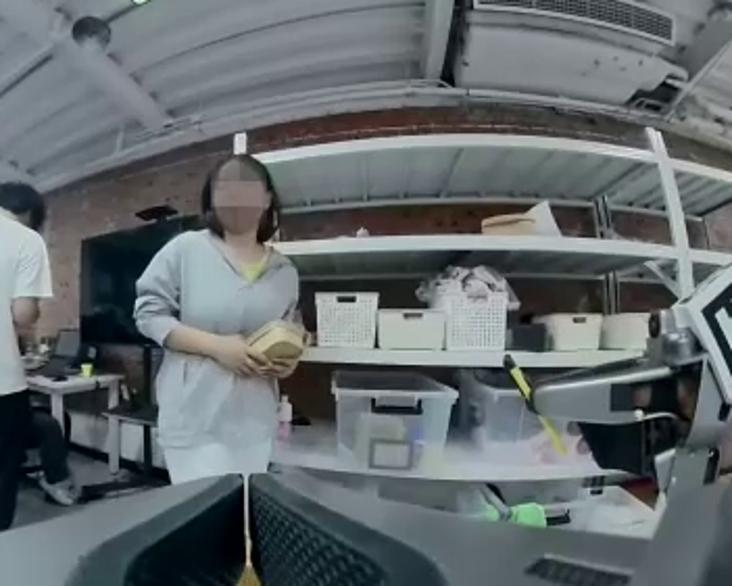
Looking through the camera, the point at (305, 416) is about 1.65m away.
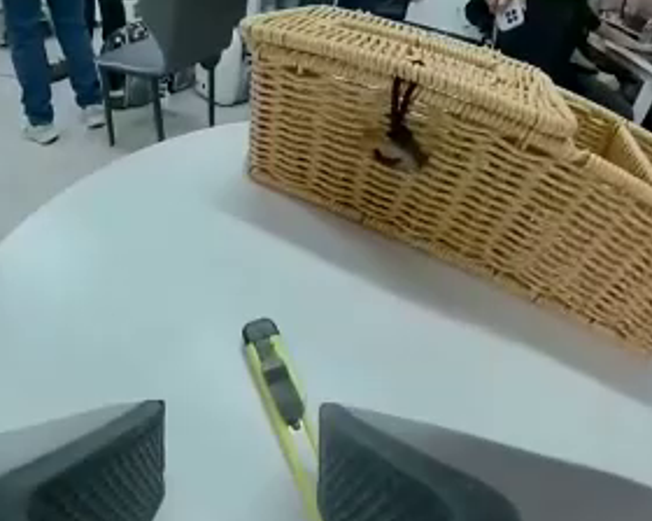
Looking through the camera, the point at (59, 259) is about 0.16m away.
